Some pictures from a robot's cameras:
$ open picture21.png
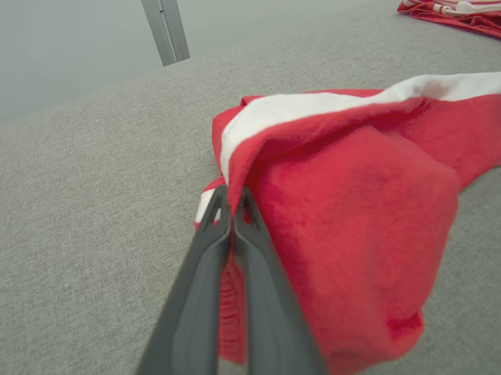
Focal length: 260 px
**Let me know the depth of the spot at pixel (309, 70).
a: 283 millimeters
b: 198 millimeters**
a

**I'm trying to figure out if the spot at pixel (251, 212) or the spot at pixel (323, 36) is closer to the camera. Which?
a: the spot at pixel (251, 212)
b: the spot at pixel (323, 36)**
a

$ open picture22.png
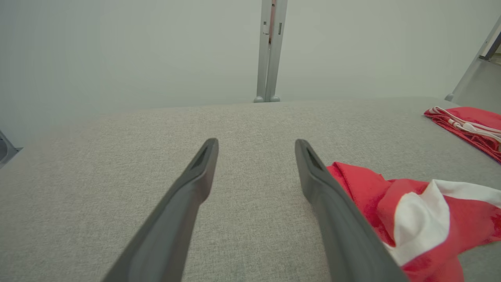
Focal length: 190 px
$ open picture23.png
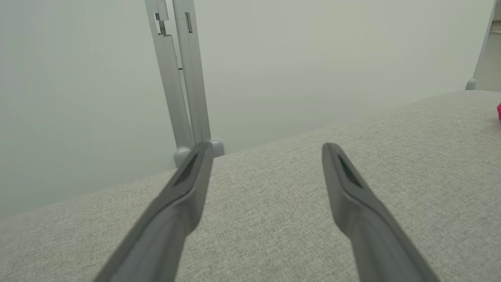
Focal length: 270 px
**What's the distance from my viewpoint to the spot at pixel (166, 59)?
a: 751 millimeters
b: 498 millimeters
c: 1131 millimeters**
b

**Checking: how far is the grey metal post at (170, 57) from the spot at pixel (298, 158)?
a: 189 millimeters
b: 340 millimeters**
b

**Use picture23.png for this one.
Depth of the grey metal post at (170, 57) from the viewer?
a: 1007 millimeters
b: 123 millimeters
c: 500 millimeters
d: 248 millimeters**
c

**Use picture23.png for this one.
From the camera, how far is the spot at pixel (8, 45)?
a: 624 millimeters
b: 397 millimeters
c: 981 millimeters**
b

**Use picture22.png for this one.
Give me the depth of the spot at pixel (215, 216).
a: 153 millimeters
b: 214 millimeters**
b

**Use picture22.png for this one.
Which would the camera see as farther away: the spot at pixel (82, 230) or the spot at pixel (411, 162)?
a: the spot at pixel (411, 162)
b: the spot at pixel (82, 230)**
a

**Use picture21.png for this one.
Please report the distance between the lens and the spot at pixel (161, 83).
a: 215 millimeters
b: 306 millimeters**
b

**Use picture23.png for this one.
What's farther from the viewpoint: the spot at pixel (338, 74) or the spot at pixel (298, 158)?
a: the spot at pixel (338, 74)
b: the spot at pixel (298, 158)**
a

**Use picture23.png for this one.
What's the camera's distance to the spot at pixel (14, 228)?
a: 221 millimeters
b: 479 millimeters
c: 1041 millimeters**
a

